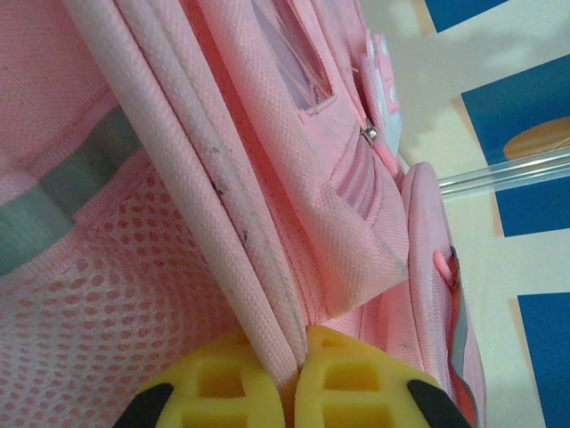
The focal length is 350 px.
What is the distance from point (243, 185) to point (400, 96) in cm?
51.2

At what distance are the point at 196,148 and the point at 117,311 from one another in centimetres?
4.5

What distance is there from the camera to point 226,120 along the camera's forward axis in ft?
0.217

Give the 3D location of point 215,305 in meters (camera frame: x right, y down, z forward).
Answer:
(-0.017, 0.022, 0.085)

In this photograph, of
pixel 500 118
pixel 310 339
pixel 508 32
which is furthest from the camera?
pixel 500 118

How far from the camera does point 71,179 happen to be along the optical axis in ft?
0.247

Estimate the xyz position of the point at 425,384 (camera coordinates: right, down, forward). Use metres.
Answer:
(0.025, 0.031, 0.062)

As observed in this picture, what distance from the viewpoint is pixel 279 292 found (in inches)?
2.66

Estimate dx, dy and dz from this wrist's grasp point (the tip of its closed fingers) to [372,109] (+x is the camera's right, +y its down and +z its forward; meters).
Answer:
(0.054, -0.101, 0.128)

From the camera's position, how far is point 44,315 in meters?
0.073

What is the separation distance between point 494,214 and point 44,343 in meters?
0.774

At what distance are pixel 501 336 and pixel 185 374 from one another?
2.337 feet

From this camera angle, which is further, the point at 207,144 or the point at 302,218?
the point at 302,218

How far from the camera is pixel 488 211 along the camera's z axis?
27.52 inches

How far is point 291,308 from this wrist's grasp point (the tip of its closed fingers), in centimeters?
2.9

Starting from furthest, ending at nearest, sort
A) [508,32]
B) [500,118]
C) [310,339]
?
[500,118]
[508,32]
[310,339]

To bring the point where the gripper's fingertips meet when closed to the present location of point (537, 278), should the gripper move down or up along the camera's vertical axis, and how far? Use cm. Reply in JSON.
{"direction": "down", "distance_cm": 8.1}

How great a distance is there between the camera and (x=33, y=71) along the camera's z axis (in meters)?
0.072

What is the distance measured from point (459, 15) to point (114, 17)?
450mm

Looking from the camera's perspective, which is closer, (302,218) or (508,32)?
(302,218)

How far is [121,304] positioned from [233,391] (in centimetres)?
3.3

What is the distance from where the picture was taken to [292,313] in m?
0.069

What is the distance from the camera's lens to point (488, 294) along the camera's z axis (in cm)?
65.1

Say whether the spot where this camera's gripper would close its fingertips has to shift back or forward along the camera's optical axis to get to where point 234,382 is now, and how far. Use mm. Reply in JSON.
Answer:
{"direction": "back", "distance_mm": 24}

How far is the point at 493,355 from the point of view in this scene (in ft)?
2.027

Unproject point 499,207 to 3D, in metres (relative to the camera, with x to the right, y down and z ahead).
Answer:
(0.424, -0.012, 0.690)
